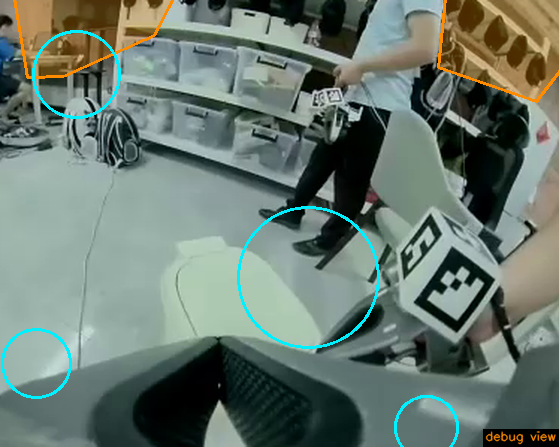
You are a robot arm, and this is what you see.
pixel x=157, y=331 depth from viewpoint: 0.6 meters
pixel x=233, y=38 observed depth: 1.2 meters
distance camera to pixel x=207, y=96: 1.4 meters
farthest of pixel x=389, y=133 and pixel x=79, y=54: pixel x=79, y=54
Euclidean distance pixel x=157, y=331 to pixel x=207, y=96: 1.5 meters
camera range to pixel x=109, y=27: 1.2 meters
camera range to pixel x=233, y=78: 1.3 meters
